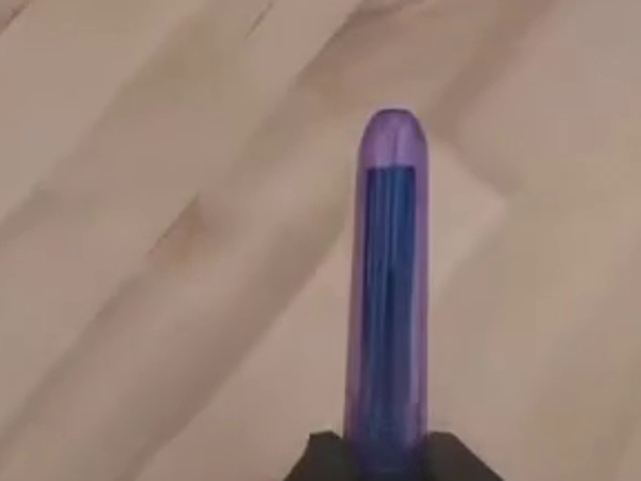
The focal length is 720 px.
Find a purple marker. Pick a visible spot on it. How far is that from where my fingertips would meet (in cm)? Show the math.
Where the fingertips would meet: pixel (372, 469), depth ≈ 10.9 cm
Purple marker: pixel (386, 321), depth ≈ 9.8 cm
Forward = object depth − fingertip depth = 9.8 − 10.9 = -1.1 cm
Right of the fingertips ≈ 0.1 cm
Down from the fingertips ≈ -2.2 cm
Straight-line distance = √(forward² + right² + down²) = √((-1.1)² + 0.1² + (-2.2)²) = 2.5 cm
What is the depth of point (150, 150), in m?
0.261
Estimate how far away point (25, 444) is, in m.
0.240
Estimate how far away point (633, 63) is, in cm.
29.7
